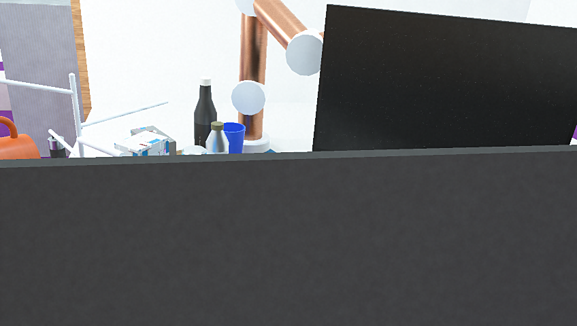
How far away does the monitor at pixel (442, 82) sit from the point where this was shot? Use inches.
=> 38.3
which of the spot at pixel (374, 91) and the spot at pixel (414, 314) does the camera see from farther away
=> spot at pixel (374, 91)
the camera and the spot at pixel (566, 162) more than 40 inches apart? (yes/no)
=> No
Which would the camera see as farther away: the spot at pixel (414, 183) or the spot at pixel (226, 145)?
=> spot at pixel (226, 145)
